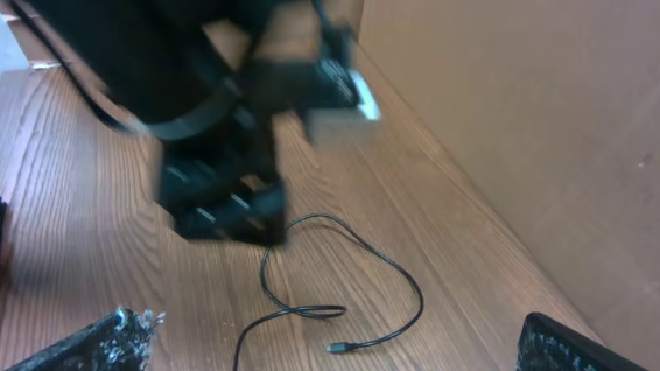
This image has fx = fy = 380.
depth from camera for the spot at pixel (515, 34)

54.8 centimetres or so.

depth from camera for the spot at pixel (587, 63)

45.8 centimetres or so.

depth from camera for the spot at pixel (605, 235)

47.5 centimetres or so.

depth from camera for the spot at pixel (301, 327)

49.0 centimetres or so.

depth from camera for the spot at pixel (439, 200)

66.2 centimetres or so.

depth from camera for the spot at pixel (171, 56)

17.4 centimetres or so.

